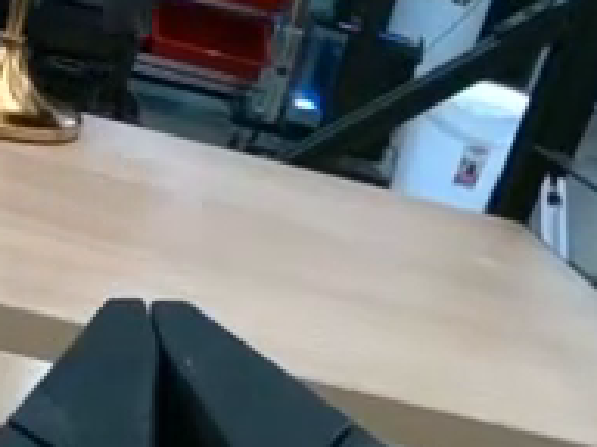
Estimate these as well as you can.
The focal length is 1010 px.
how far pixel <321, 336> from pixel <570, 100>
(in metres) 0.560 metres.
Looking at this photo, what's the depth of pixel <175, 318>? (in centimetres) 10.0 centimetres.
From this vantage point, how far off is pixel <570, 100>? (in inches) 31.0 inches.
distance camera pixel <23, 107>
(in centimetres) 35.6 centimetres.
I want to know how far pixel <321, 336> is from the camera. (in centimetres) 27.3 centimetres.
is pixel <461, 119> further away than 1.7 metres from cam Yes.
